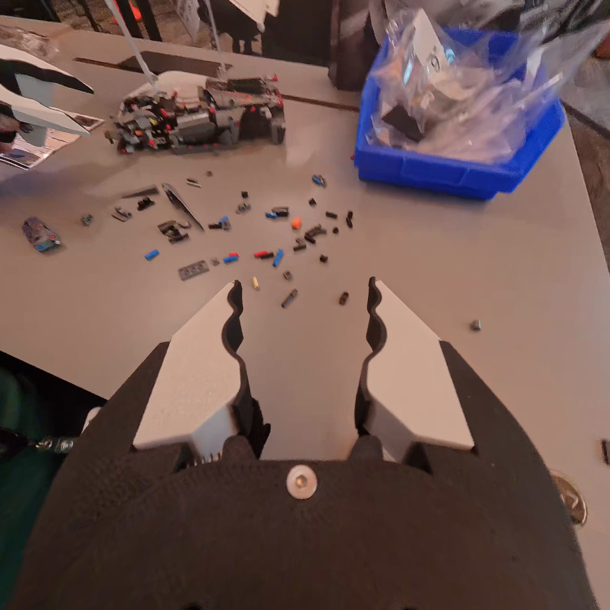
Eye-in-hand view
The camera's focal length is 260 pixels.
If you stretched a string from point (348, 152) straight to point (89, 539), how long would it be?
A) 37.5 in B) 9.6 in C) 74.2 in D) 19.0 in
D)

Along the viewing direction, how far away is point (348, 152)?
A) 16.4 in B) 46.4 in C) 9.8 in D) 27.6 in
A)

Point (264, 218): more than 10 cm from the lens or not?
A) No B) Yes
B)

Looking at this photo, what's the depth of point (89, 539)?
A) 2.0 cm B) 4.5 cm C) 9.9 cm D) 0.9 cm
B)

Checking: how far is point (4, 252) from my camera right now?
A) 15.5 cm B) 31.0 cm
B)

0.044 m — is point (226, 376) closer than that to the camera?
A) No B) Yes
A)

